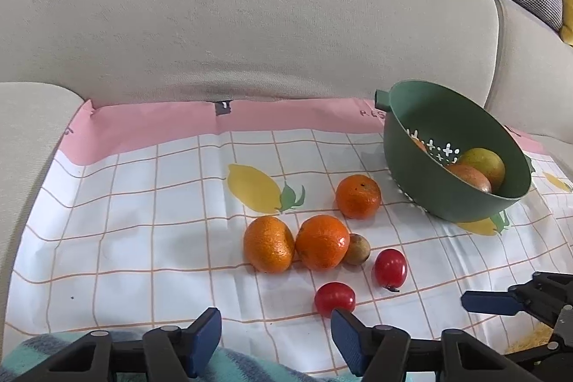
<question>Rotate the picture so its right edge becomes the top. Is the small brown fruit seen at <358, 250> now below or above the yellow-green fruit seen at <482, 159>?
[a] above
[b] below</question>
<answer>b</answer>
<question>If the robot clears objects from right to left in the image, which does it pick first, the yellow-green fruit seen at <482, 159> or the small brown fruit seen at <358, 250>?
[a] the yellow-green fruit
[b] the small brown fruit</question>
<answer>a</answer>
